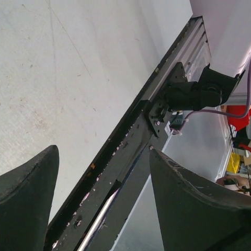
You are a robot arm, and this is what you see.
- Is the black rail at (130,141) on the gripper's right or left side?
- Right
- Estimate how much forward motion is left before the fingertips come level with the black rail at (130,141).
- 16.8 centimeters
